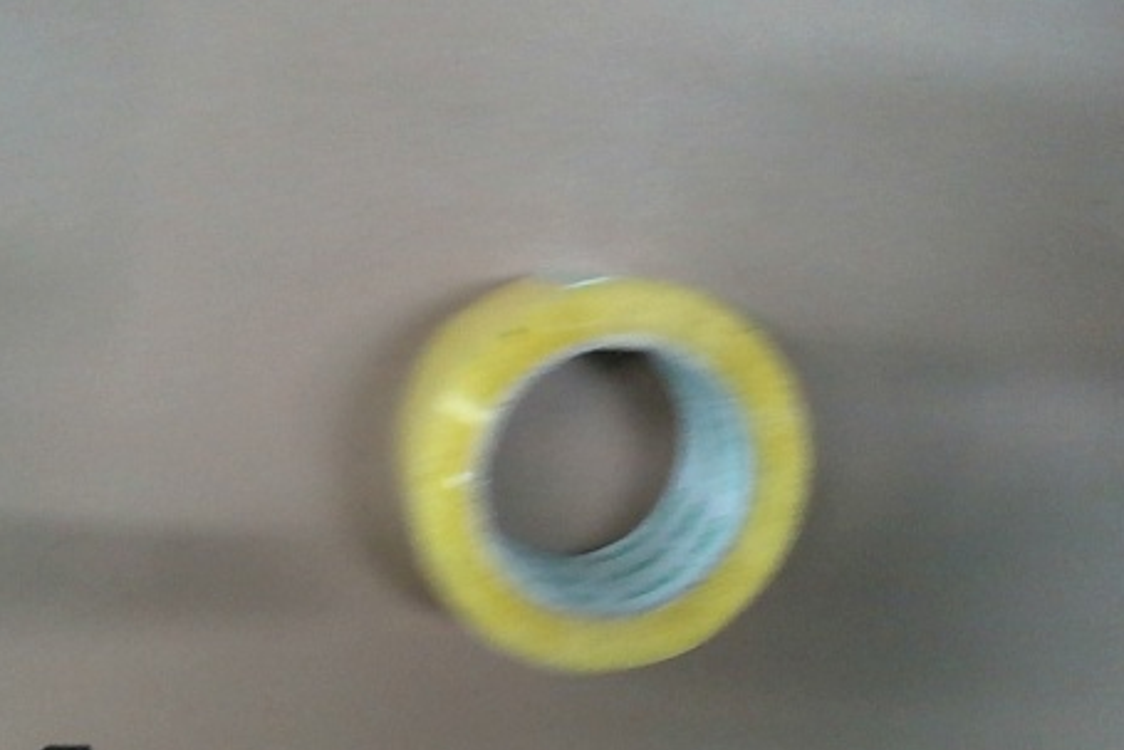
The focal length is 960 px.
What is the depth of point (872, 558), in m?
0.324
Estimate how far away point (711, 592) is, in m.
0.273
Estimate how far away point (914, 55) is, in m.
0.287
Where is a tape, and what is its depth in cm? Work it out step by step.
Location: (625, 605)
Endpoints: (399, 475), (808, 475)
Apparent size = 808 - 399 = 409 px
True size ≈ 11.2 cm
Distance = focal length × true size / apparent size = 960 × 11.2 / 409 = 26.3 cm
